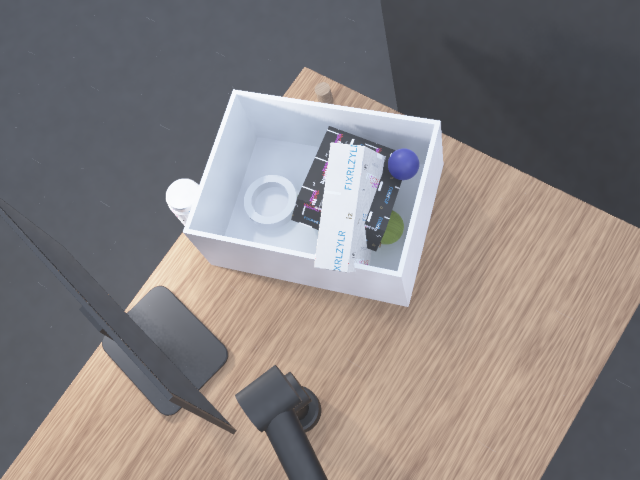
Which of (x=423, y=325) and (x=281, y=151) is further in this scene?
(x=281, y=151)

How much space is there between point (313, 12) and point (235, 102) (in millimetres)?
1149

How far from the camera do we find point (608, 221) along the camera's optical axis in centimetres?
145.0

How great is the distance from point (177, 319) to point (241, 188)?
29.7 centimetres

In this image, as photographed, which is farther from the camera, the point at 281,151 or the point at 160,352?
the point at 281,151

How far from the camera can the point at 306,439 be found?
1.051 metres

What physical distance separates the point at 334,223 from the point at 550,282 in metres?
0.432

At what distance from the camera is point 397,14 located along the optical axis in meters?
1.885

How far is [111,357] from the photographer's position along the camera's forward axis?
1.511 meters

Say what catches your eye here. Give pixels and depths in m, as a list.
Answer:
- cylinder (324, 93): 1.604 m

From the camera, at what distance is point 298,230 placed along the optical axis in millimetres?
1550

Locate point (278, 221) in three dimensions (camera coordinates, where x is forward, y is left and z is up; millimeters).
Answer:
(1538, 81, 36)

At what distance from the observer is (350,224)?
1.279 metres

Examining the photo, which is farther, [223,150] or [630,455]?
[630,455]

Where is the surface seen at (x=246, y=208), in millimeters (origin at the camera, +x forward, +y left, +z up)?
(1561, 146, 63)

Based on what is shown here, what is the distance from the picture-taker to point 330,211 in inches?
50.72

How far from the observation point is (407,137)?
1469 millimetres

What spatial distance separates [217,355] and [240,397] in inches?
17.81
